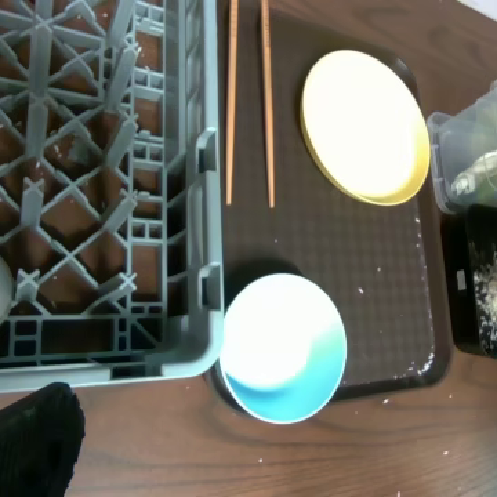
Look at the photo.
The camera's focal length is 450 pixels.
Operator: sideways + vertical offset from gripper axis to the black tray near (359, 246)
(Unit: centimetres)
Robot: 7.7 cm right, then 13.9 cm down
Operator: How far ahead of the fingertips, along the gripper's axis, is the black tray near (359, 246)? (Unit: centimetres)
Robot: approx. 36.9 cm
